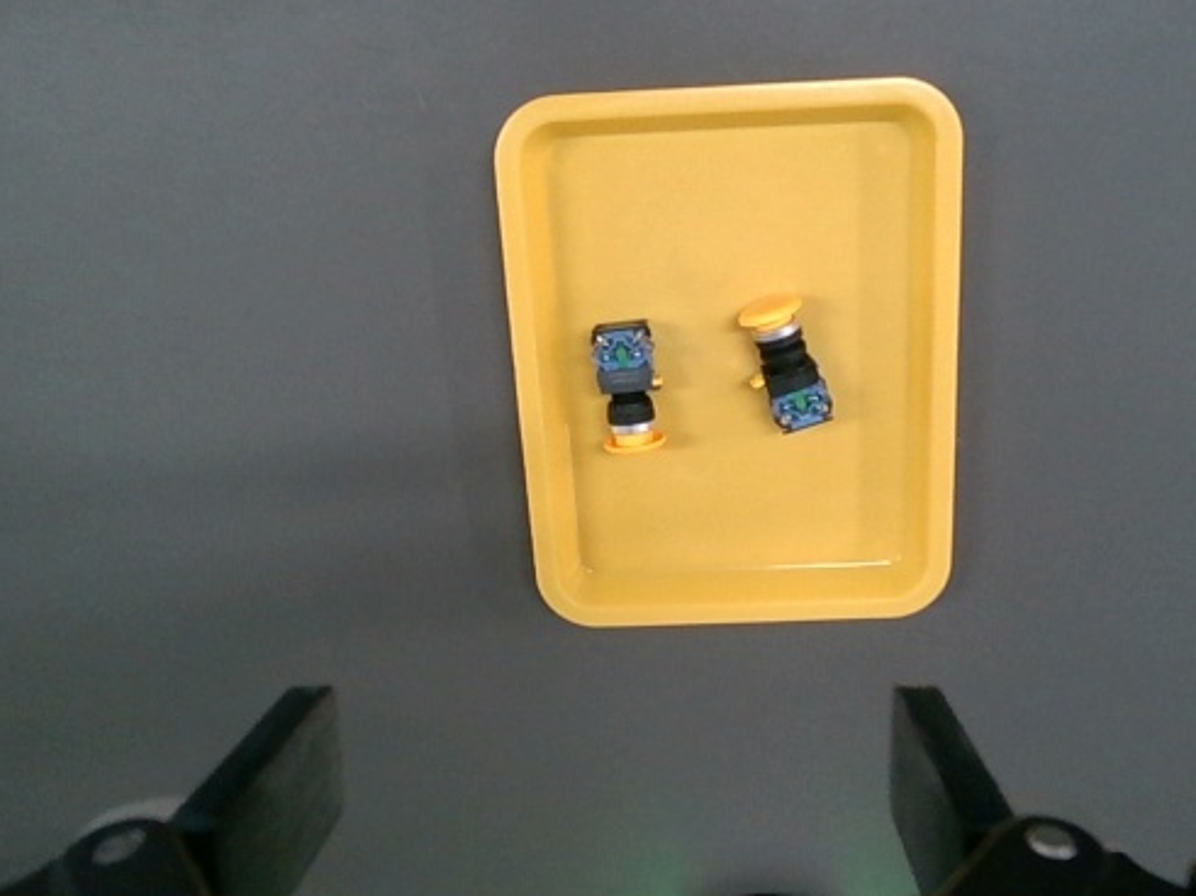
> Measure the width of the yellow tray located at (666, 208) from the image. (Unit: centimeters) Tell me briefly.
It's about 26 centimeters across.
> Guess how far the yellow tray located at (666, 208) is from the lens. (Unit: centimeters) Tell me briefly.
Estimated at 57 centimeters.
